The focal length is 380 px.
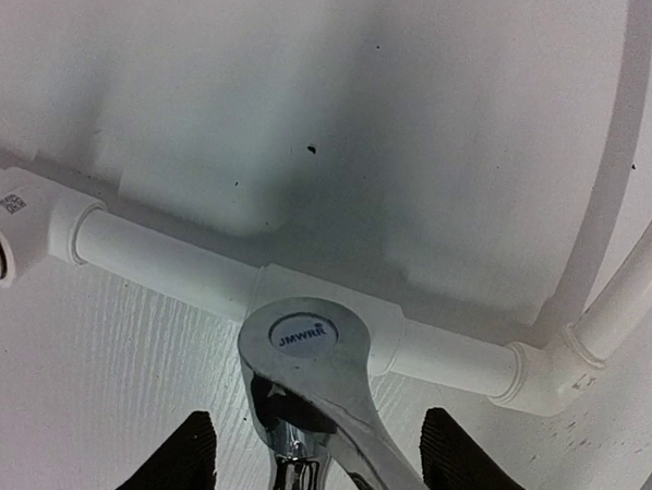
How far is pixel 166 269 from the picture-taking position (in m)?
0.15

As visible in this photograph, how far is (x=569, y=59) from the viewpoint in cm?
16.0

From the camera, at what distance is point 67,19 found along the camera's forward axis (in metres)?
0.15

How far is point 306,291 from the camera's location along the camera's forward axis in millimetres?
158

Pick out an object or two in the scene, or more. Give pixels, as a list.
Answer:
- silver faucet [302, 374]

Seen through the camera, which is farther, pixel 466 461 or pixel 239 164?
pixel 239 164

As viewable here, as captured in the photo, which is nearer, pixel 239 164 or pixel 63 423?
pixel 239 164

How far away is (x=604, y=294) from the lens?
0.13 m

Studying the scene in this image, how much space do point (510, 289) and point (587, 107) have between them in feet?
0.36

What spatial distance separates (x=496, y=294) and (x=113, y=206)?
0.20 meters

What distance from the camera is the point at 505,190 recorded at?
0.17 meters

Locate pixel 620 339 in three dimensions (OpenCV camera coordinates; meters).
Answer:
(0.130, 0.042, 0.126)

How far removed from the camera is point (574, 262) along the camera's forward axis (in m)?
0.17

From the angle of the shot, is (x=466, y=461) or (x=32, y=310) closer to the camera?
(x=466, y=461)

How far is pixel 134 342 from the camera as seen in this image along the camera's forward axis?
0.587 ft

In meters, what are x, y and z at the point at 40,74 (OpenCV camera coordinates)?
(-0.164, -0.098, 0.157)

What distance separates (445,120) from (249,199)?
3.91 inches

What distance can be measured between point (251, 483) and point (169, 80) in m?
0.23
